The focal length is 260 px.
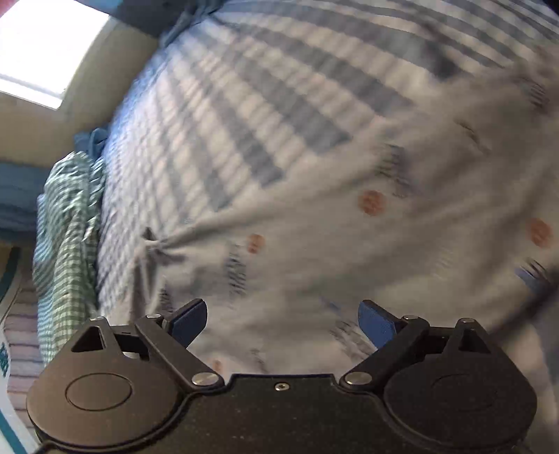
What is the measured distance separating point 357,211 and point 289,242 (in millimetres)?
55

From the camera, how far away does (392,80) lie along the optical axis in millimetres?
177

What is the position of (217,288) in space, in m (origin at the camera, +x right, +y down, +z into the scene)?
(-0.059, 0.043, 0.230)

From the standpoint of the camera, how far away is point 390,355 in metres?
0.065

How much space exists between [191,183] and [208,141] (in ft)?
0.193

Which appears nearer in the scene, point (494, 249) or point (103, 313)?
point (494, 249)

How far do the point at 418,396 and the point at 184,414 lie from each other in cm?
5.1

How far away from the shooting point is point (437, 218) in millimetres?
142

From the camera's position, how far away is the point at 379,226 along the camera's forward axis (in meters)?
0.160

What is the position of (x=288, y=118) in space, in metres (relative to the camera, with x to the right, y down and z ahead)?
(0.006, -0.122, 0.241)

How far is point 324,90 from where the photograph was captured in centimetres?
22.0

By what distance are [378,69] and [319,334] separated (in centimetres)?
22.8

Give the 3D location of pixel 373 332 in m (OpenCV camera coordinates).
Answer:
(0.042, 0.042, 0.110)

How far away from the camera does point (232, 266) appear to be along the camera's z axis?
0.221m

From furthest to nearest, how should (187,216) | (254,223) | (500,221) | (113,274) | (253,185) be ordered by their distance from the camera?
(113,274)
(187,216)
(253,185)
(254,223)
(500,221)

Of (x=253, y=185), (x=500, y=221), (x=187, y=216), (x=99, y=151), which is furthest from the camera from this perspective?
(x=99, y=151)

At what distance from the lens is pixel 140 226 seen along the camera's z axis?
0.406m

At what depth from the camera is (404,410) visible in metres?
0.042

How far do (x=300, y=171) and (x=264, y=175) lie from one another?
42 mm

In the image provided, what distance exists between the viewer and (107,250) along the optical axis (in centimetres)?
52.4

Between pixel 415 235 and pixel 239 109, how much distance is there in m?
0.253

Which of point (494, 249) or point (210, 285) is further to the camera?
point (210, 285)

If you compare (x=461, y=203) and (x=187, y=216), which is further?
(x=187, y=216)
